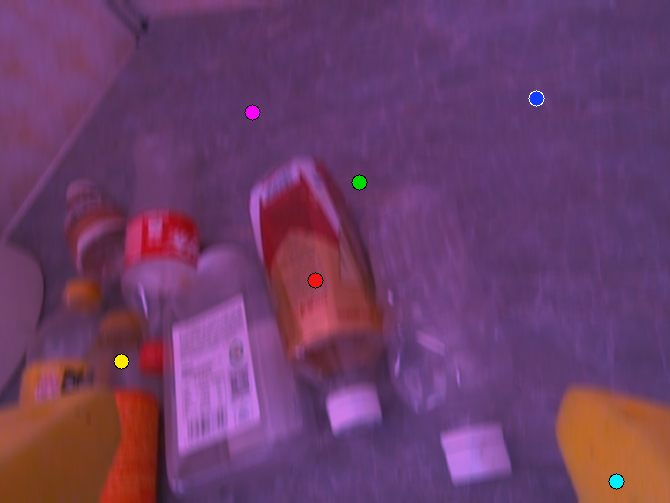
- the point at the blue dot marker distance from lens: 33.3 cm
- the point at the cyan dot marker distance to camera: 7.6 cm
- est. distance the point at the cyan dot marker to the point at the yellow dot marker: 35.6 cm
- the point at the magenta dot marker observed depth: 47.1 cm
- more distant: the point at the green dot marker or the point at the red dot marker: the point at the green dot marker
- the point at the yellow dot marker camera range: 35.2 cm
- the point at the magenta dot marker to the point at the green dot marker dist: 17.5 cm
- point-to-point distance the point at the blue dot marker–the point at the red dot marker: 22.4 cm
